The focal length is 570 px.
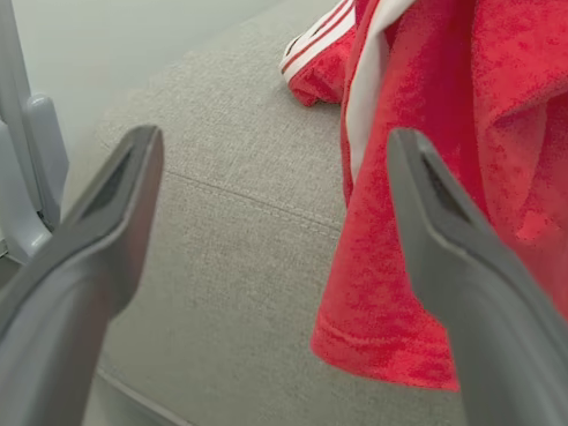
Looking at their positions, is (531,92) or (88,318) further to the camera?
(531,92)

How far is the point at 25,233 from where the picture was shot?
0.677 meters

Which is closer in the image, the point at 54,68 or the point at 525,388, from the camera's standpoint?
the point at 525,388

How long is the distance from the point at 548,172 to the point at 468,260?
131 mm

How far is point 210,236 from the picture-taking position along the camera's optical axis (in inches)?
14.37

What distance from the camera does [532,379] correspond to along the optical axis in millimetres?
66

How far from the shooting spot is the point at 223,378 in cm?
39.9

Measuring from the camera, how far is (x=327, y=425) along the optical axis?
36.7cm

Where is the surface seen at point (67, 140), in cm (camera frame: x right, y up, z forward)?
(-28.1, 9.4, 72.3)

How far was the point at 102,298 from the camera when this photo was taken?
0.078m

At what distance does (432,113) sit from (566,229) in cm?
6.0

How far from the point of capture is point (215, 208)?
364mm

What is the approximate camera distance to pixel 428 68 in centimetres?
18.9

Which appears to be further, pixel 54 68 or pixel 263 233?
pixel 54 68

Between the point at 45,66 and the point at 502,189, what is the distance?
0.607m

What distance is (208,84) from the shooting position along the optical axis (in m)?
0.431

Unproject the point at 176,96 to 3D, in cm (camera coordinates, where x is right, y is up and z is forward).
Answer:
(-8.2, 8.9, 42.6)

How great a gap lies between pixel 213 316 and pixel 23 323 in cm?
31.5

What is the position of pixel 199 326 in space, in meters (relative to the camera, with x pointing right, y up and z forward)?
(-0.055, -0.073, 0.387)

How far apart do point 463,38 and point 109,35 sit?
2.072 feet

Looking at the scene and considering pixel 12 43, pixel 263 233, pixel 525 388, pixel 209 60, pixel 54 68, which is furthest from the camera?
pixel 54 68

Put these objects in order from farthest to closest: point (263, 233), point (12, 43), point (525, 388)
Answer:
point (12, 43)
point (263, 233)
point (525, 388)

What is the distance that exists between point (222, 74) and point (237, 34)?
104 mm
